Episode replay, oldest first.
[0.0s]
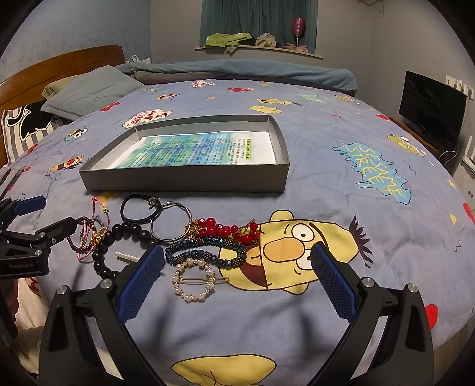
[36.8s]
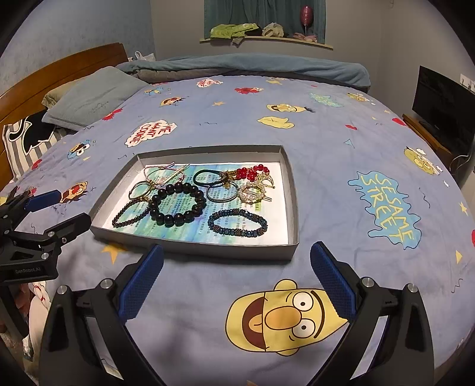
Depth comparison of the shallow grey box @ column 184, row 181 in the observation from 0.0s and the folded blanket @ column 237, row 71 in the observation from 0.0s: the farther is the folded blanket.
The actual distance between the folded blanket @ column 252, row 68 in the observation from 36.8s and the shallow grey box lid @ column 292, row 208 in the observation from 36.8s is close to 1120 millimeters.
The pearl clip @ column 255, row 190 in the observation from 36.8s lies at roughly 273 millimeters from the camera.
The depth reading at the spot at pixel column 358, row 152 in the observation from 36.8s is 335 millimeters.
